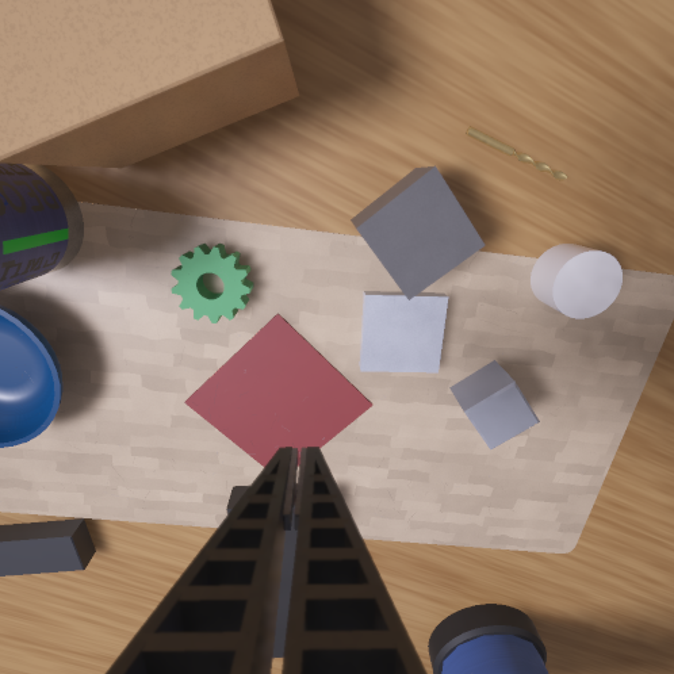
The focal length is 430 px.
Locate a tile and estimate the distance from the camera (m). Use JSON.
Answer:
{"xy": [402, 332], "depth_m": 0.242}

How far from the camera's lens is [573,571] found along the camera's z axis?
1.066 ft

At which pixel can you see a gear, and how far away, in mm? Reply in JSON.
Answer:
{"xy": [198, 288], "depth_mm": 227}

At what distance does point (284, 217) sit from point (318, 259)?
2.8cm

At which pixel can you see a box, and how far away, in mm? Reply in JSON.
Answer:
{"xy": [113, 58], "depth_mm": 123}

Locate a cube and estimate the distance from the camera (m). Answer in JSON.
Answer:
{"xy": [418, 230], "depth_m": 0.191}

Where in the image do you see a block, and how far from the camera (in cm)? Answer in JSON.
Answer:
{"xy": [494, 405], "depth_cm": 23.4}

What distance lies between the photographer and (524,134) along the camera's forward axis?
0.218m

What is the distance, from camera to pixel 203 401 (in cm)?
26.1

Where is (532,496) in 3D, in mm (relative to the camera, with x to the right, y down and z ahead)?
(136, 111, 297)

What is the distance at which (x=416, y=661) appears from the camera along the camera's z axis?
6.6cm

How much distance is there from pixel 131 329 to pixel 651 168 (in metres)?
0.295

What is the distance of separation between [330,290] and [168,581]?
254 mm

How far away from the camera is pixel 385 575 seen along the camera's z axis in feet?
1.051

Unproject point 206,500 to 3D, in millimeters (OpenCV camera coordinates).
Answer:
(-90, 112, 290)

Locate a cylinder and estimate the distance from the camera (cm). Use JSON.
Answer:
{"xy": [577, 280], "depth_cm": 21.8}

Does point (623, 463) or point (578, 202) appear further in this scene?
point (623, 463)

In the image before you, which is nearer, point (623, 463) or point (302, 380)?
point (302, 380)

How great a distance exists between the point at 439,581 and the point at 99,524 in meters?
0.252

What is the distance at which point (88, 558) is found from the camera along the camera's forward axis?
0.292 m

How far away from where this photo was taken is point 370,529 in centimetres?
30.3

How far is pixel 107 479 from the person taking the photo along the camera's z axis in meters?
0.281
